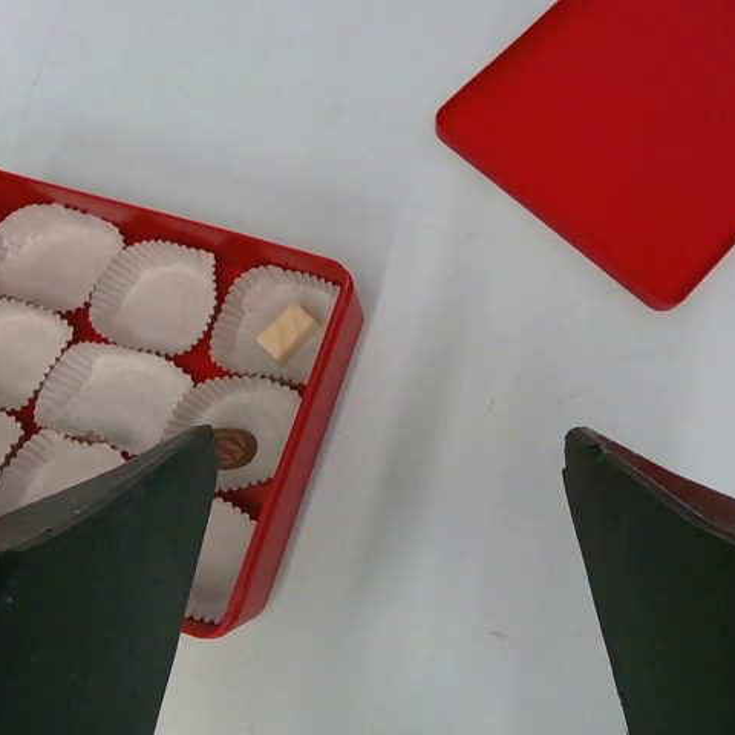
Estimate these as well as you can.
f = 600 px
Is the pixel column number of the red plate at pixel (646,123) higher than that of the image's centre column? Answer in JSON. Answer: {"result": "yes"}
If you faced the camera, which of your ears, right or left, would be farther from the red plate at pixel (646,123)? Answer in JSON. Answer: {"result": "right"}
